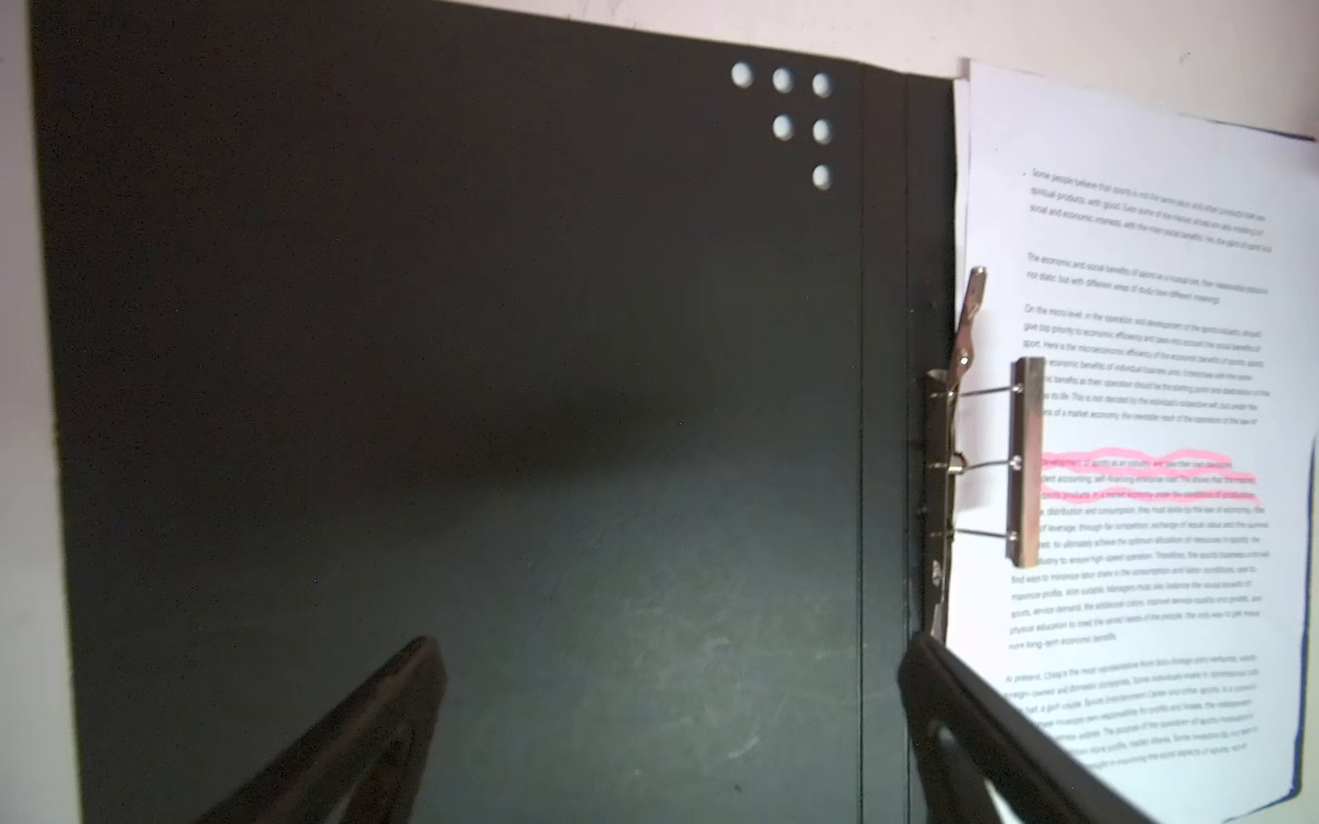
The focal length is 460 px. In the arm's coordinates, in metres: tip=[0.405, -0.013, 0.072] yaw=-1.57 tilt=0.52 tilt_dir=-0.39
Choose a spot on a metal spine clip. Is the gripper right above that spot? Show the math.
Metal spine clip: pixel (945, 465)
Spot straight below the gripper: (617, 573)
Error right in the image ~ 0.121 m
Error up in the image ~ 0.032 m
Image right, in the arm's axes = (cos(yaw), sin(yaw)) = (cos(-1.57), sin(-1.57)) = (0.001, -1.000)
Image up, in the arm's axes = (-sin(yaw), cos(yaw)) = (1.000, 0.001)
Move = error right * image right + error up * image up = 0.121 * (0.001, -1.000) + 0.032 * (1.000, 0.001) = (0.032, -0.121) m
New position = tip + move = (0.405, -0.013) + (0.032, -0.121) = (0.437, -0.134) m
Distance to move = sqrt(0.032**2 + (-0.121)**2) = 0.125 m
Lined up (within 0.02 m)? 0.125 >= 0.02, so no
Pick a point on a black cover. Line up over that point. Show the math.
Black cover: pixel (492, 353)
Spot straight below the gripper: (617, 573)
Error right in the image ~ -0.039 m
Error up in the image ~ 0.067 m
Image right, in the arm's axes = (cos(yaw), sin(yaw)) = (cos(-1.57), sin(-1.57)) = (0.001, -1.000)
Image up, in the arm's axes = (-sin(yaw), cos(yaw)) = (1.000, 0.001)
Move = error right * image right + error up * image up = -0.039 * (0.001, -1.000) + 0.067 * (1.000, 0.001) = (0.067, 0.039) m
New position = tip + move = (0.405, -0.013) + (0.067, 0.039) = (0.472, 0.026) m
Distance to move = sqrt(0.067**2 + 0.039**2) = 0.078 m
Lined up before the move (within 0.02 m)? 0.078 >= 0.02, so no
